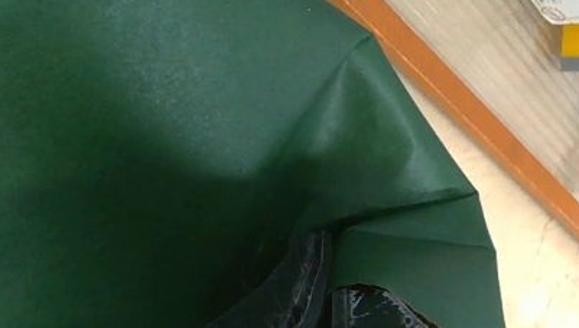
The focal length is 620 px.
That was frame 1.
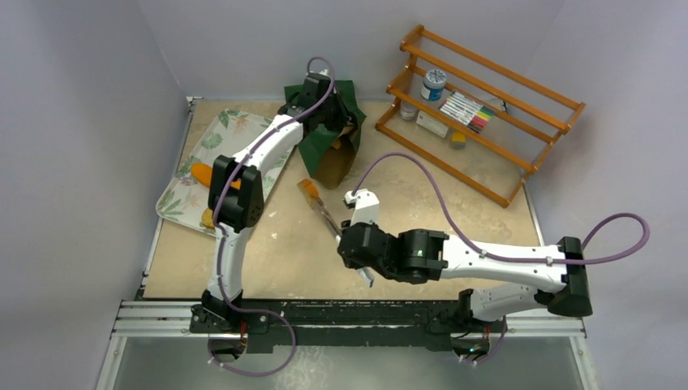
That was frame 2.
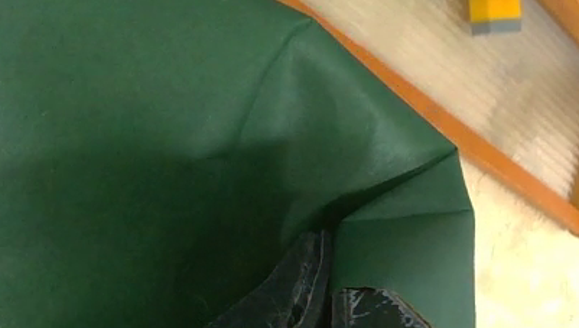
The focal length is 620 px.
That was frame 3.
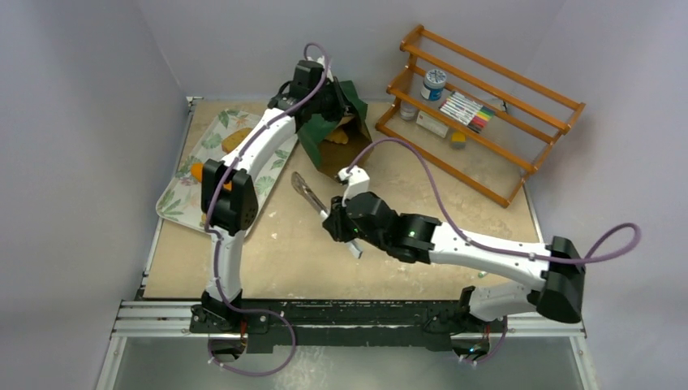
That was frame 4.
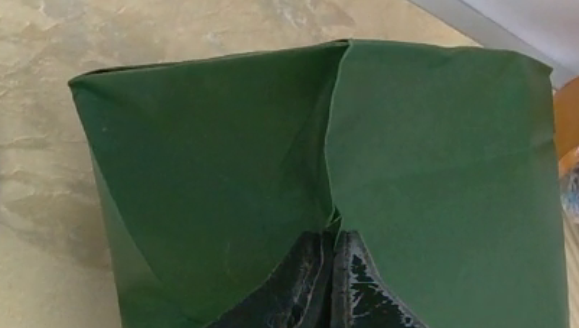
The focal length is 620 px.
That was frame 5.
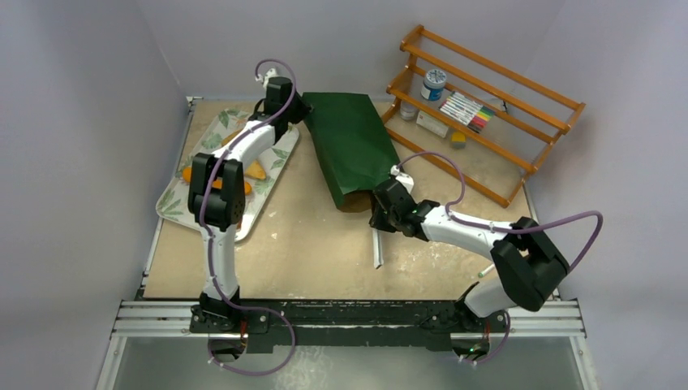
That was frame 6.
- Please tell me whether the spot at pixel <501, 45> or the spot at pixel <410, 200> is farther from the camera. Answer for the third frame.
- the spot at pixel <501, 45>
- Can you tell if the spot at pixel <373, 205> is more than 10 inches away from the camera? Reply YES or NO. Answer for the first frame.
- NO
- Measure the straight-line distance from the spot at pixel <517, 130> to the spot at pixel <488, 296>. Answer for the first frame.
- approx. 12.6 inches
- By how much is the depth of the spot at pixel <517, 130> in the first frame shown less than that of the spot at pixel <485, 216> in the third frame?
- 3.6 inches
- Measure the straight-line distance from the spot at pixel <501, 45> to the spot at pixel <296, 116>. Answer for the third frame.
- approx. 16.7 inches
